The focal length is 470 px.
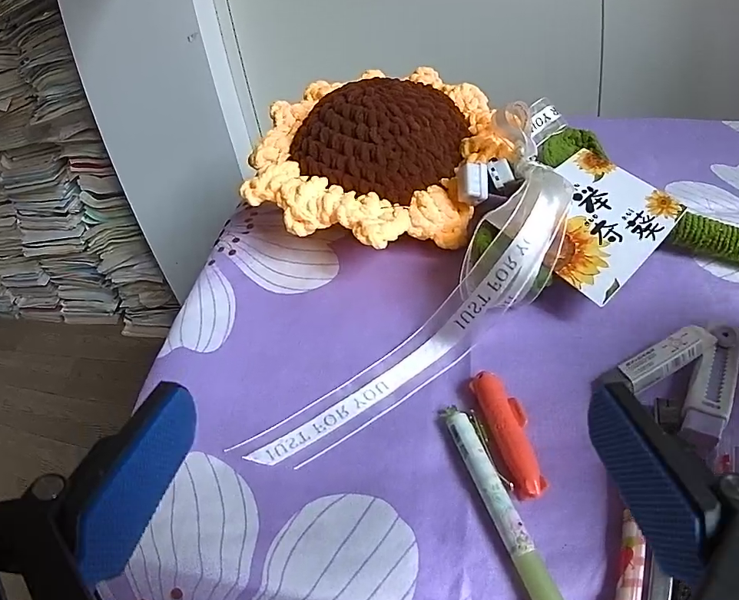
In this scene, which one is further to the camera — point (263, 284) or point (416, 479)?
point (263, 284)

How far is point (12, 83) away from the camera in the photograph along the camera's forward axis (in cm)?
66.0

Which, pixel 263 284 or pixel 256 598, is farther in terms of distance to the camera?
pixel 263 284

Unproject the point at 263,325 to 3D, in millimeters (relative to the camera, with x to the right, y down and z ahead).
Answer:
(-65, 16, 286)

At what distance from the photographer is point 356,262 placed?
0.314 meters

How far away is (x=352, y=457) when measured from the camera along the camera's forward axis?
0.212 metres

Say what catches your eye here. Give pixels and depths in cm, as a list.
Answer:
- orange highlighter [508,445]: 19.2 cm
- printed card [611,226]: 25.7 cm
- eraser [661,360]: 19.6 cm
- green-and-white pen [511,533]: 16.4 cm
- checked pen [627,595]: 13.4 cm
- crocheted sunflower [381,157]: 29.3 cm

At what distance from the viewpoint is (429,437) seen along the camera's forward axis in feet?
0.700

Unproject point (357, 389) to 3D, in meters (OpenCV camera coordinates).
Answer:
(-0.006, 0.046, 0.240)

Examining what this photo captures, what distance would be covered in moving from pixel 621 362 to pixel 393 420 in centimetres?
12.2

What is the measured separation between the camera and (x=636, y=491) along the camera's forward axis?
0.082 m

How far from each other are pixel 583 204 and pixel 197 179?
598 millimetres

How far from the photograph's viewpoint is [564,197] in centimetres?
24.5

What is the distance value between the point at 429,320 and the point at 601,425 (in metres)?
0.157

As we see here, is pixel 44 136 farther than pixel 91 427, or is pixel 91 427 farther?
pixel 91 427

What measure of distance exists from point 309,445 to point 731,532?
191 millimetres

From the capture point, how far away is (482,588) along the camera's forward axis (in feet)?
0.514

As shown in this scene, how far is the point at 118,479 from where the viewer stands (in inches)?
3.01
